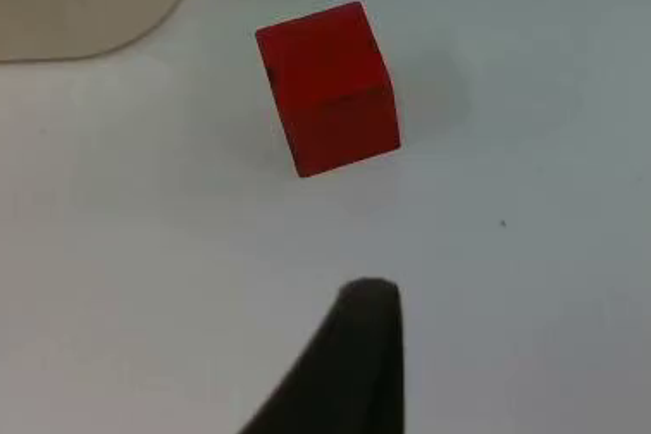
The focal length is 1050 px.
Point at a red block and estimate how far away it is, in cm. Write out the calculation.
Location: (331, 88)
Endpoints: (309, 15), (354, 162)
Apparent span = √((354 − 309)² + (162 − 15)²) = 154 px
Real span ≈ 6.9 cm
Distance from the camera = focal length × real span / apparent span = 1050 × 6.9 / 154 = 47.0 cm
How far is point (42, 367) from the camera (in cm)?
42.3
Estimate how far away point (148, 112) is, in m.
0.50
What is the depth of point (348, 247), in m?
0.45
